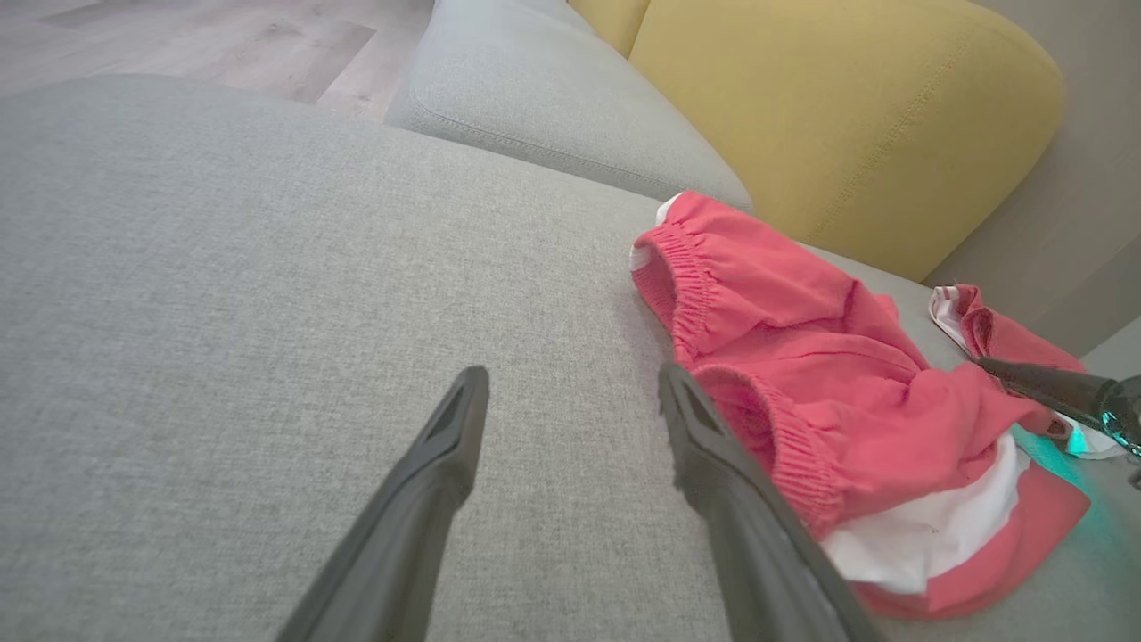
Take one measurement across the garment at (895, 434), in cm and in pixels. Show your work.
Physical size ≈ 25.7 cm
Opposite edges: (692, 193), (1019, 581)
Size in pixels = √((1019 − 692)² + (581 − 193)²) = 507 px
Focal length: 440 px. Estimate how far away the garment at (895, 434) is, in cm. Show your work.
Depth = focal length × physical size ÷ size in pixels = 440 × 25.7 ÷ 507 = 22.3 cm
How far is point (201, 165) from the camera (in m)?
0.230
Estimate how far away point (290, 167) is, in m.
0.255
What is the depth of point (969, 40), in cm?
50.6
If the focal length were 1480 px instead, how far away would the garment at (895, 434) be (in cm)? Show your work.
Depth = focal length × physical size ÷ size in pixels = 1480 × 25.7 ÷ 507 = 75.0 cm
